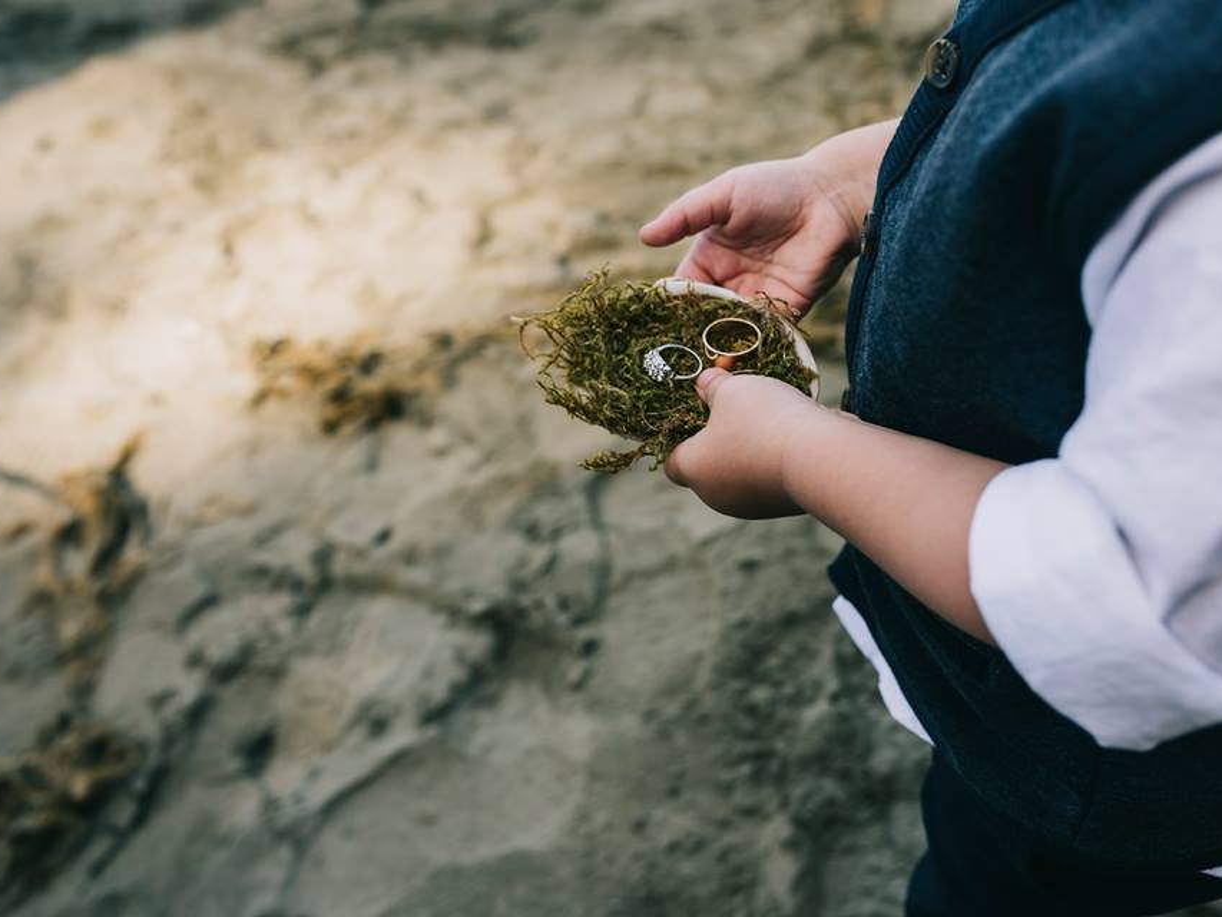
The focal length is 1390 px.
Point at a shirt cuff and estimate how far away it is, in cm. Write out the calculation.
Position in the image: (1086, 615)
Edge pixels: (986, 489), (1184, 732)
Size in the image = √((1184 - 986)² + (732 - 489)²) = 313 px
Actual size ≈ 10.0 cm
Depth = focal length · actual size / size in the image = 1390 · 10.0 / 313 = 44.4 cm
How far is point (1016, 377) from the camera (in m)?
0.489
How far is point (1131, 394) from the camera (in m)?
0.417
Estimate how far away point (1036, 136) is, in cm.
42.9
